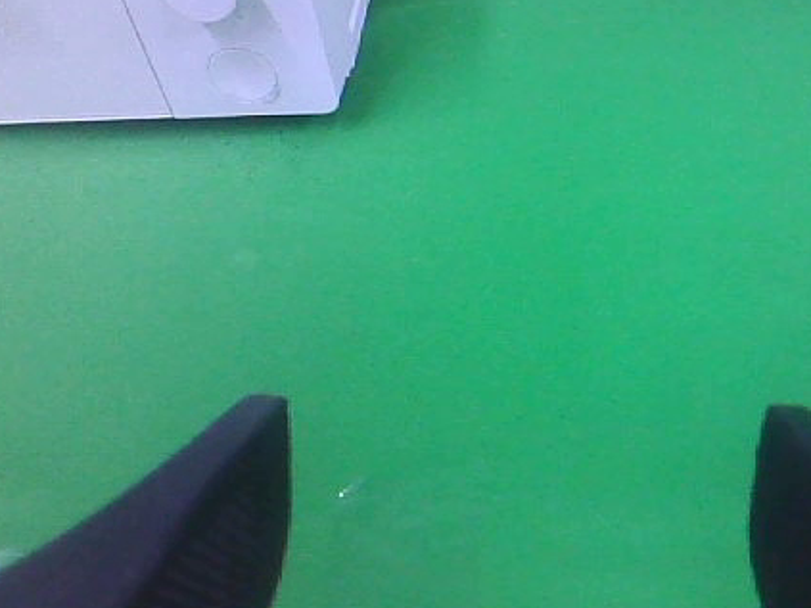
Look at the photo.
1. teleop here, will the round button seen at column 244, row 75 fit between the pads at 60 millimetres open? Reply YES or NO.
YES
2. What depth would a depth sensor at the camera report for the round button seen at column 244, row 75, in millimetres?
about 500 millimetres
